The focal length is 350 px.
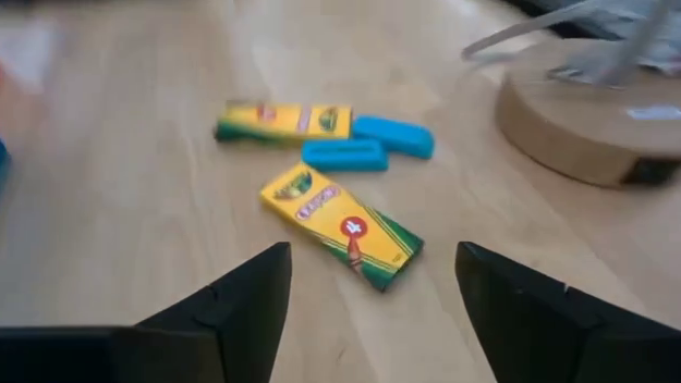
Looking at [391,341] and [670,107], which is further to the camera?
[670,107]

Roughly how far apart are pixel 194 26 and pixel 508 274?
436 mm

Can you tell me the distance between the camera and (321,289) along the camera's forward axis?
7.30 inches

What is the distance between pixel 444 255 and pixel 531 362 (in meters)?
0.13

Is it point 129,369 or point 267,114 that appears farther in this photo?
point 267,114

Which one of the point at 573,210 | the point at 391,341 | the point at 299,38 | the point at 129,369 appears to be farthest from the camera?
the point at 299,38

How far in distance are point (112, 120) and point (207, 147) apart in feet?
0.32

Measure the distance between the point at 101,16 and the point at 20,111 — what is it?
19.3cm

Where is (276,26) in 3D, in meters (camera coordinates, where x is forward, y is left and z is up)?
(0.396, 0.072, 0.185)

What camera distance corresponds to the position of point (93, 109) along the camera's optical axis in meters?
0.30

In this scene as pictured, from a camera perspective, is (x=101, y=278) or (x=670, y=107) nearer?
(x=101, y=278)

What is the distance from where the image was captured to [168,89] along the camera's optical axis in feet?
1.04

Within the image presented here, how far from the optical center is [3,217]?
0.22 metres

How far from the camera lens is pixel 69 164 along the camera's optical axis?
0.836ft

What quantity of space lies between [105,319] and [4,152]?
171 millimetres

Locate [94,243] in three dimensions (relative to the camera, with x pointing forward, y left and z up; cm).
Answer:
(20.9, 14.8, -3.1)

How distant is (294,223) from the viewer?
0.20m

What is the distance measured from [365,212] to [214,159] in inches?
4.83

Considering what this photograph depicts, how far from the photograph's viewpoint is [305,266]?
0.20m

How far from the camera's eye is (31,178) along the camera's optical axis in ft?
0.81

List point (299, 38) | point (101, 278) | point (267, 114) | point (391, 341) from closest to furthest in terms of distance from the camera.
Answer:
point (391, 341) → point (101, 278) → point (267, 114) → point (299, 38)

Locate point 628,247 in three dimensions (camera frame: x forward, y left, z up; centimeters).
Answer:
(19.7, -16.3, -3.2)

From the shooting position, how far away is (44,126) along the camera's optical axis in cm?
28.6
